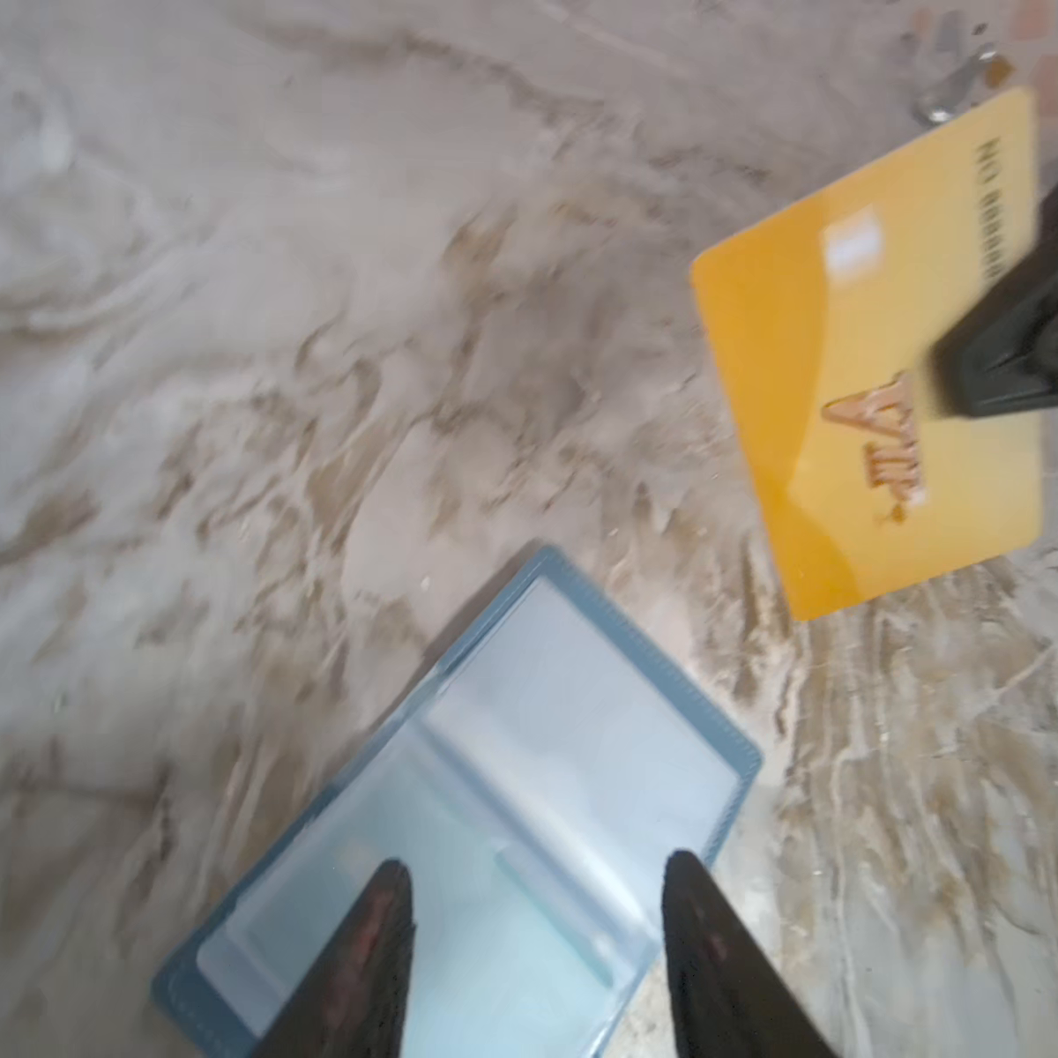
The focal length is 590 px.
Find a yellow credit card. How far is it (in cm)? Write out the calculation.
Position in the image: (864, 386)
Edges: (856, 171), (975, 562)
Span in the image = sqrt((975 - 856)^2 + (562 - 171)^2) = 409 px
Physical span ≈ 8.3 cm
Depth = focal length * physical span / span in the image = 590 * 8.3 / 409 = 12.0 cm
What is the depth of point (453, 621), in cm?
19.8
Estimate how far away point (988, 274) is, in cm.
10.4
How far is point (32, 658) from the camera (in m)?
0.158
